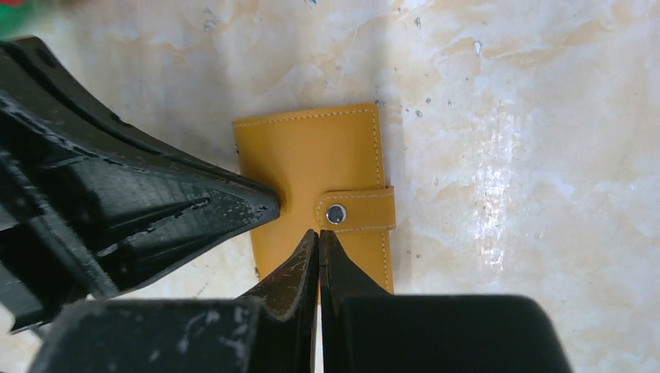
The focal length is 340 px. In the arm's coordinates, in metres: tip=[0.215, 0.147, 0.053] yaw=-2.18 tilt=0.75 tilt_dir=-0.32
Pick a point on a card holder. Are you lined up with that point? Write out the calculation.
Card holder: pixel (311, 156)
Spot straight below the gripper: (334, 221)
Offset right in the image ≈ -0.012 m
Offset up in the image ≈ 0.033 m
Image right, in the arm's axes = (cos(yaw), sin(yaw)) = (cos(-2.18), sin(-2.18)) = (-0.572, -0.820)
Image up, in the arm's axes = (-sin(yaw), cos(yaw)) = (0.820, -0.572)
Move = offset right * image right + offset up * image up = -0.012 * (-0.572, -0.820) + 0.033 * (0.820, -0.572) = (0.034, -0.009) m
New position = tip + move = (0.215, 0.147) + (0.034, -0.009) = (0.249, 0.138) m
Length of the move = sqrt(0.034^2 + (-0.009)^2) = 0.035 m
Lined up (within 0.02 m)? 0.035 >= 0.02, so no
